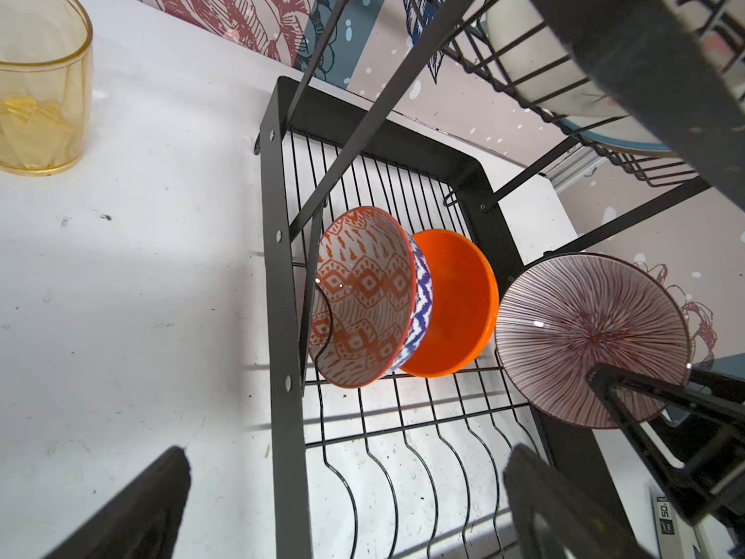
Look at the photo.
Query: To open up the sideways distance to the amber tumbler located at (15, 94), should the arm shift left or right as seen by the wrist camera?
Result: Right.
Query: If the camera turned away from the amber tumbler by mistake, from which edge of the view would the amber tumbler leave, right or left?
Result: Left.
